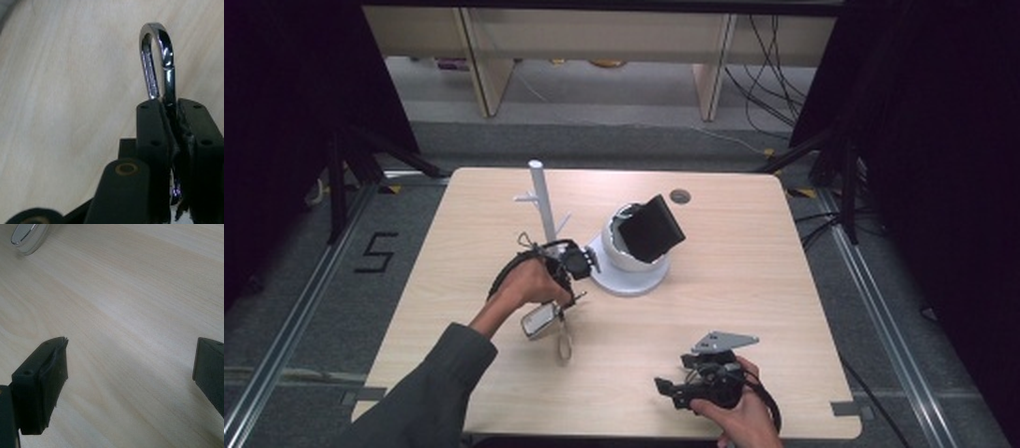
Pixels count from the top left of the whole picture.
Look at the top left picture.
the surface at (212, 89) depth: 127 mm.
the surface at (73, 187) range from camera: 149 mm.
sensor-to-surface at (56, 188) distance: 150 mm.
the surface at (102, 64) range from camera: 134 mm.
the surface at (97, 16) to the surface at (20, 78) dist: 47 mm.
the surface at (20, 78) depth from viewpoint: 142 mm.
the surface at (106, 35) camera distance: 131 mm.
